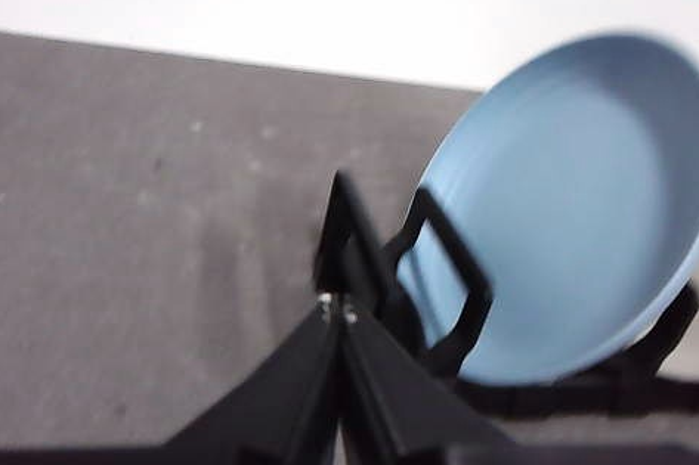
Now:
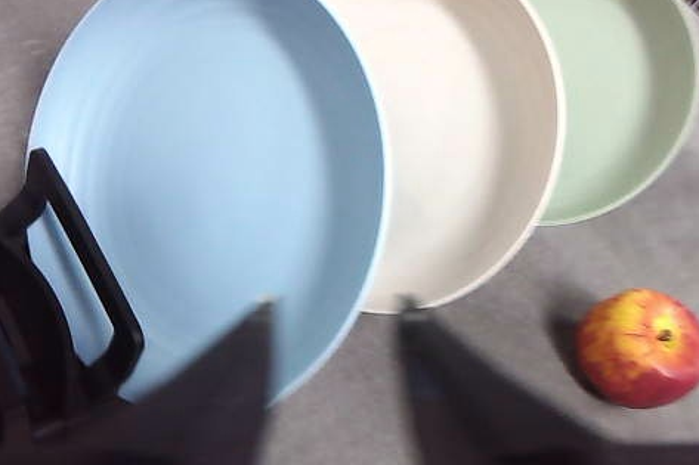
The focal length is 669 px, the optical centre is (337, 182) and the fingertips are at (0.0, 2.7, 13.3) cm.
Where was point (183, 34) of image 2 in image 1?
[543, 113]
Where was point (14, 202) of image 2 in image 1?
[395, 238]
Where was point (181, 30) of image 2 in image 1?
[541, 110]
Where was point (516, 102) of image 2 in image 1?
out of view
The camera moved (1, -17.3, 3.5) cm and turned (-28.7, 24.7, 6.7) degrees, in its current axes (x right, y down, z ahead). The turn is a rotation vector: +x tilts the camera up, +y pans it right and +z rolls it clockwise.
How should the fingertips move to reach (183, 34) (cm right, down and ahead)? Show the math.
Match in image 1: (543, 113)
Lens distortion: small
Without the rotation = (543, 113) rotated by (28.7, -24.7, -6.7) degrees = (220, -285)
Parallax in y = -285 - 34 = -319 px
Pixels from centre = -285 - 182 = -467 px
Depth = (focal length × move down - pixels from centre × move ahead) / parallax = (669 × (-17.3) - (-467) × 3.5) / (-319) = (-11573.7 - (-1634.5)) / (-319) = -9939.2 / (-319) = 31.2 cm
Right of the camera = (x - centre x) × depth / focal length = (183 - 337) × 31.2 / 669 = -7.2 cm
Down from the camera = (y - centre y) × depth / focal length = (34 - 182) × 31.2 / 669 = -6.9 cm
Offset = (right, down, depth) - fingertips = (-7.2, -6.9, 31.2) - (0.0, 2.7, 13.3) = (-7.2, -9.6, 17.9) cm
Between the fingers? no
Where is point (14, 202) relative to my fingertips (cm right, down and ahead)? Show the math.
Match in image 1: (395, 238)
Lens distortion: small
Without the rotation = (395, 238) rotated by (28.7, -24.7, -6.7) degrees = (66, -117)
Parallax in y = -117 - 202 = -319 px
Pixels from centre = -117 - 182 = -299 px
Depth = (focal length × move down - pixels from centre × move ahead) / parallax = (669 × (-17.3) - (-299) × 3.5) / (-319) = (-11573.7 - (-1046.5)) / (-319) = -10527.2 / (-319) = 33.0 cm
Right of the camera = (x - centre x) × depth / focal length = (14 - 337) × 33.0 / 669 = -15.9 cm
Down from the camera = (y - centre y) × depth / focal length = (202 - 182) × 33.0 / 669 = 1.0 cm
Offset = (right, down, depth) - fingertips = (-15.9, 1.0, 33.0) - (0.0, 2.7, 13.3) = (-15.9, -1.7, 19.7) cm
Between the fingers? no
